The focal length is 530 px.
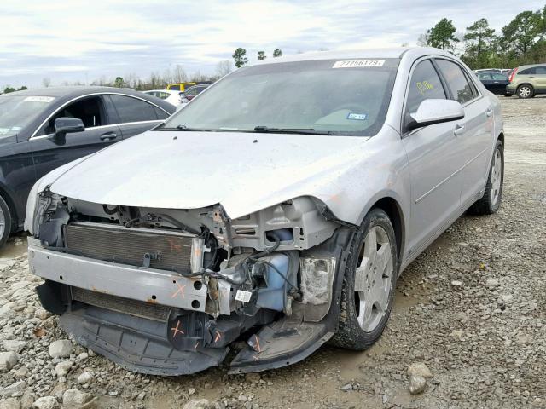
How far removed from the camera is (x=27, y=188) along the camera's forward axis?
530 cm

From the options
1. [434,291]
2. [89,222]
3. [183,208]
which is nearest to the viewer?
[183,208]

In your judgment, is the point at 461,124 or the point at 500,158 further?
the point at 500,158

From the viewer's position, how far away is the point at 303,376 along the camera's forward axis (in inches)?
112

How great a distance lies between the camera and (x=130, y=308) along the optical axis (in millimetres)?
2891

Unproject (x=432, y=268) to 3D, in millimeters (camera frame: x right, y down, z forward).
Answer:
(1296, 525, 4285)

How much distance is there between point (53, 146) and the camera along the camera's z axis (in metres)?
5.54

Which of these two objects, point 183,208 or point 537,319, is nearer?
point 183,208

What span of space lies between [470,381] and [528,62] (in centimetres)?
5026

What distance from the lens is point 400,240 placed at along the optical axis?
3369mm

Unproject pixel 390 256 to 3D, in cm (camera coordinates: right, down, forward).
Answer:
(72, 32, 322)

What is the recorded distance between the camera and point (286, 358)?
262 centimetres

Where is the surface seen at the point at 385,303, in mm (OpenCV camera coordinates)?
(687, 608, 3219)

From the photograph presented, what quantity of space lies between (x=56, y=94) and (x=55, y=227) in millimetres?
3446

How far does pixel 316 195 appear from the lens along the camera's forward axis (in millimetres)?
2549

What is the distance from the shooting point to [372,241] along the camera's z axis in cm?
300

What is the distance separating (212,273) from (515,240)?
3.46 meters

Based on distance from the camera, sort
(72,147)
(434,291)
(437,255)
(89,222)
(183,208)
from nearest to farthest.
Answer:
(183,208), (89,222), (434,291), (437,255), (72,147)

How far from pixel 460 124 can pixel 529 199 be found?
8.63ft

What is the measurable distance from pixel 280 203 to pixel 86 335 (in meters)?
1.47

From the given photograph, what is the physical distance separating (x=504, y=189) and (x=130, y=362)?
18.8 feet

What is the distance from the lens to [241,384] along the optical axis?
2.80m
